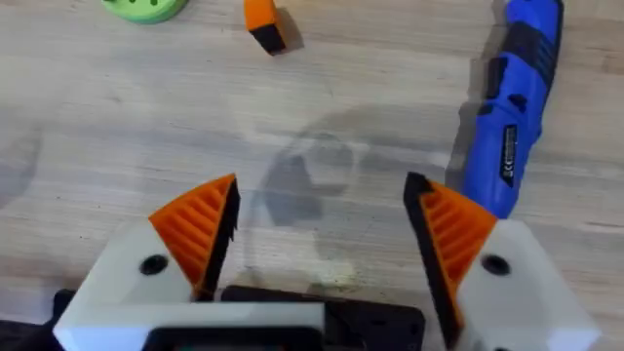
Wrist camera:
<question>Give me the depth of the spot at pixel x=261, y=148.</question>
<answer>Around 13.3 inches.</answer>
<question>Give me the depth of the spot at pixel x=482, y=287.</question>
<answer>Around 4.2 inches.</answer>
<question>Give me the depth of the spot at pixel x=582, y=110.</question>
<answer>Around 12.8 inches.</answer>
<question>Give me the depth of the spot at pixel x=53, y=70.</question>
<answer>Around 13.2 inches.</answer>
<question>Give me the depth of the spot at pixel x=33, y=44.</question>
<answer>Around 13.1 inches.</answer>
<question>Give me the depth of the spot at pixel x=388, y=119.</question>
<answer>Around 13.1 inches.</answer>
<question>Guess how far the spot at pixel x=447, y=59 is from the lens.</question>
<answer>Around 12.8 inches.</answer>
